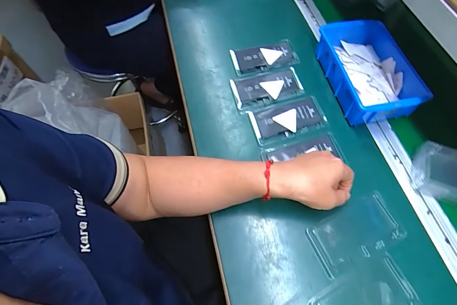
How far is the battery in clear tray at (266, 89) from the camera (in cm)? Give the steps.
Edge pixels: (233, 96), (300, 82)
Real size ≈ 12.8 cm
Apparent size = √((300 − 233)² + (96 − 82)²) = 68 px
Focal length ≈ 280 px
Distance from the camera = focal length × real size ÷ apparent size = 280 × 12.8 ÷ 68 = 52.7 cm
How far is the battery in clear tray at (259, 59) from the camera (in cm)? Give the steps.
Edge pixels: (233, 65), (296, 53)
Real size ≈ 12.9 cm
Apparent size = √((296 − 233)² + (65 − 53)²) = 64 px
Distance from the camera = focal length × real size ÷ apparent size = 280 × 12.9 ÷ 64 = 56.4 cm
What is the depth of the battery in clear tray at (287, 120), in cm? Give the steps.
Edge pixels: (253, 130), (322, 112)
Real size ≈ 12.6 cm
Apparent size = √((322 − 253)² + (130 − 112)²) = 71 px
Distance from the camera = focal length × real size ÷ apparent size = 280 × 12.6 ÷ 71 = 49.7 cm
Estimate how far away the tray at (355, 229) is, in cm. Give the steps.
Edge pixels: (317, 256), (390, 213)
Real size ≈ 12.1 cm
Apparent size = √((390 − 317)² + (256 − 213)²) = 85 px
Distance from the camera = focal length × real size ÷ apparent size = 280 × 12.1 ÷ 85 = 39.9 cm
